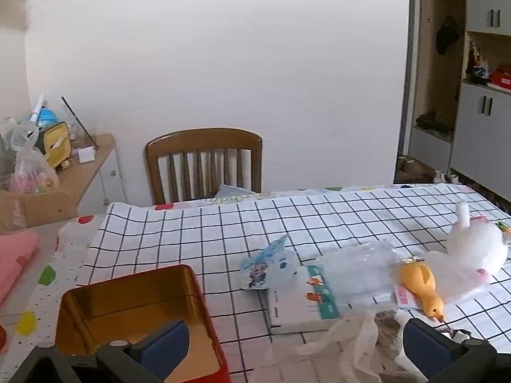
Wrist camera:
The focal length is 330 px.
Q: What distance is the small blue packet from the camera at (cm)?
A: 45.5 cm.
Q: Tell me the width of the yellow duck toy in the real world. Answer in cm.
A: 4.0 cm.
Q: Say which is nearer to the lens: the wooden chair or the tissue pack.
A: The tissue pack.
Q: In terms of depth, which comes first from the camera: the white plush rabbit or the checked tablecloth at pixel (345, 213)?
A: The white plush rabbit.
